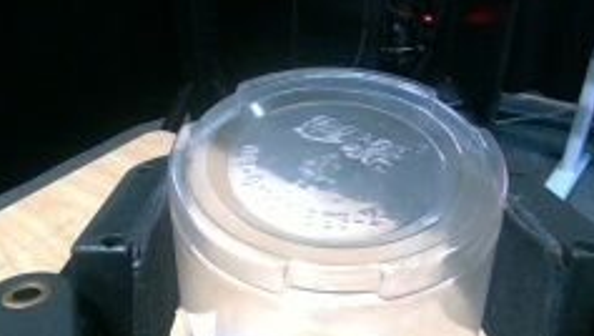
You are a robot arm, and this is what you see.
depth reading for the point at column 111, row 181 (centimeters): 60
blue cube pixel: not in this picture
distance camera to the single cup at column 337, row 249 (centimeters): 7
